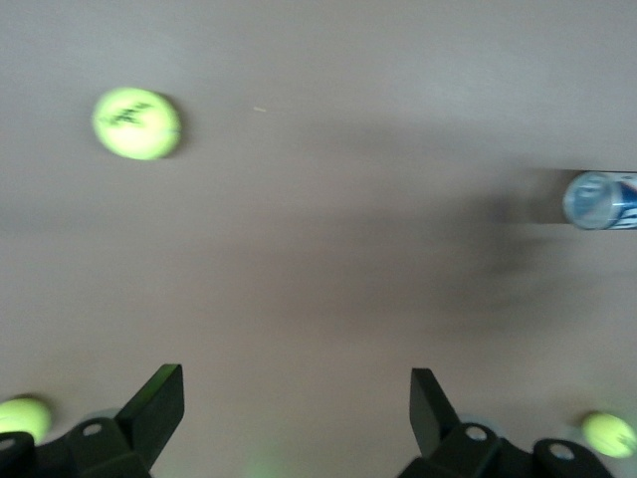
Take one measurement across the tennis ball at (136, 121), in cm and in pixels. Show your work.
Physical span ~ 6.6 cm
Opposite edges: (130, 158), (143, 89)
Apparent span = sqrt((143 - 130)**2 + (158 - 89)**2) = 70 px
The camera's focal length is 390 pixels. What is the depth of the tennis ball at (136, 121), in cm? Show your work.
Depth = focal length * physical span / apparent span = 390 * 6.6 / 70 = 36.8 cm
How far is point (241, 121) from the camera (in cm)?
42.6
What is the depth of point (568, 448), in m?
0.095
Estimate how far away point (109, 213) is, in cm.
43.8
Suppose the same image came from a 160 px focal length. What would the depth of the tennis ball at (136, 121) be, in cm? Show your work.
Depth = focal length * physical span / apparent span = 160 * 6.6 / 70 = 15.1 cm
